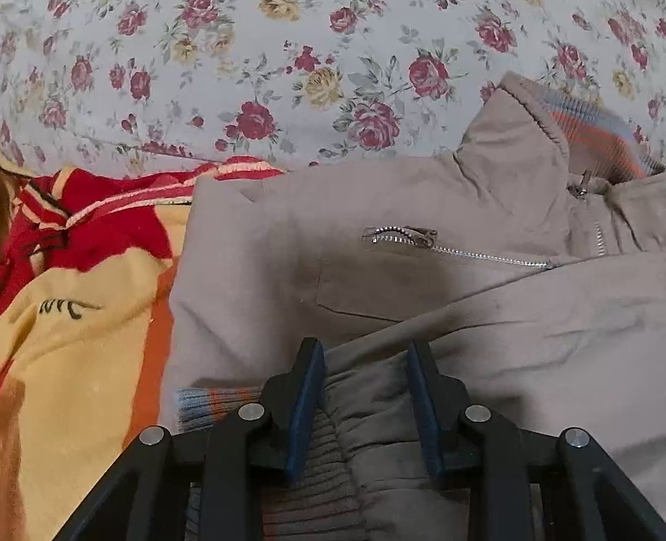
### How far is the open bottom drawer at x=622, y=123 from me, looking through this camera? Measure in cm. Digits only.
no open bottom drawer in this image

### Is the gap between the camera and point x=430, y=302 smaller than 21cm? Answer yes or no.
yes

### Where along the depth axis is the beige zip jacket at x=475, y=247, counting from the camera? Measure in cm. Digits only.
15.6

